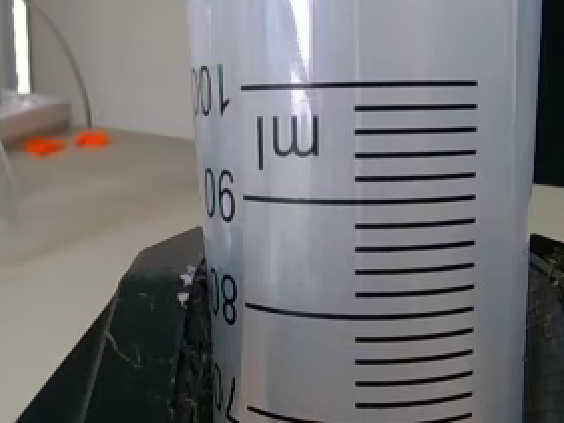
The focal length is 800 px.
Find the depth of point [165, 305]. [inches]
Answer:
It's about 3.1 inches away.
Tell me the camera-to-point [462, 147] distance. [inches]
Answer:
Estimated at 2.8 inches.
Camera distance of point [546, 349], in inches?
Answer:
It's roughly 3.1 inches from the lens.
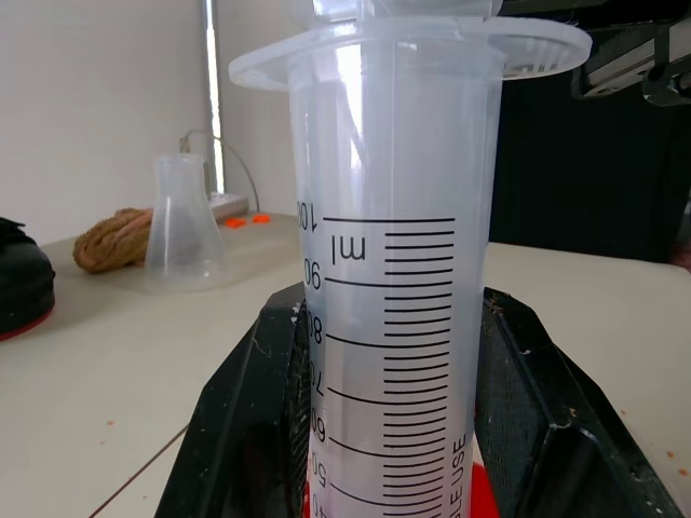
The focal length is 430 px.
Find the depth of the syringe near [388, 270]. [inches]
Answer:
It's about 2.7 inches away.
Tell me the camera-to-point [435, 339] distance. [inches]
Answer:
Estimated at 2.9 inches.
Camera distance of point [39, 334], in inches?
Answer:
It's roughly 12.8 inches from the lens.
